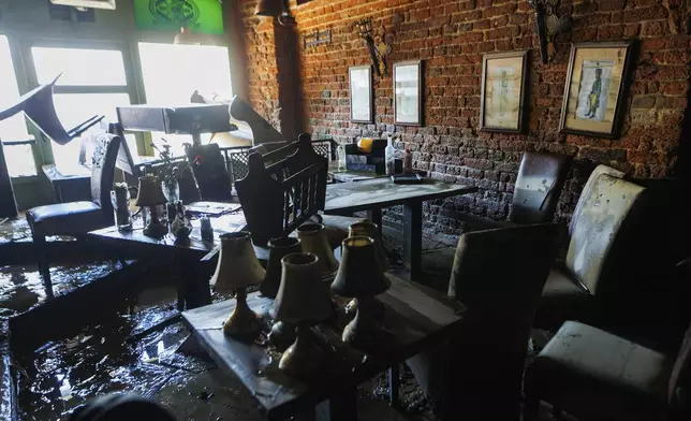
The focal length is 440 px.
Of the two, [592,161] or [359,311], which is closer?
[359,311]

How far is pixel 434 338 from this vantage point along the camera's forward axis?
4.42 feet

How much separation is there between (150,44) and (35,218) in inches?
117

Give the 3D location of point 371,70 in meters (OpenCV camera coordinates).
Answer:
(0.27, -1.41, 4.47)

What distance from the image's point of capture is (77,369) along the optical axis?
2.39 metres

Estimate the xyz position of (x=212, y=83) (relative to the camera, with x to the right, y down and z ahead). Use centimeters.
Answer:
(-178, -171, 596)

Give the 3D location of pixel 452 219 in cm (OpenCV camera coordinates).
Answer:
(97, 8, 404)

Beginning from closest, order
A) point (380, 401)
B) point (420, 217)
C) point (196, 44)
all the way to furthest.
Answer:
point (380, 401) < point (420, 217) < point (196, 44)

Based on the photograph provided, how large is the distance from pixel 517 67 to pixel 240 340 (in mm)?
2878

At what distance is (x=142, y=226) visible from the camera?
2.86 m

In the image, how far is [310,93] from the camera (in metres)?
5.40

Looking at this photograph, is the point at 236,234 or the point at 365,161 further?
the point at 365,161

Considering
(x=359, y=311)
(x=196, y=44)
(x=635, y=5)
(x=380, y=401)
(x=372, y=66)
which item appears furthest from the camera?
(x=196, y=44)

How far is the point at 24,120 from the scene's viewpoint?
4852 mm

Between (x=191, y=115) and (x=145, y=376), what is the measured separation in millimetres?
2266

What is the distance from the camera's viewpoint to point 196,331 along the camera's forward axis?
4.64 ft

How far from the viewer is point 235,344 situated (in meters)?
1.33

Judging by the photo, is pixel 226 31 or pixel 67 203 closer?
pixel 67 203

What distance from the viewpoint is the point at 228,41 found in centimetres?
589

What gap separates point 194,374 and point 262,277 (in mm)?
1292

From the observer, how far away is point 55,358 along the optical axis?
251 centimetres

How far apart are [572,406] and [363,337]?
779 millimetres

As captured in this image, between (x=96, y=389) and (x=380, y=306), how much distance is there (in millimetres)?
1691
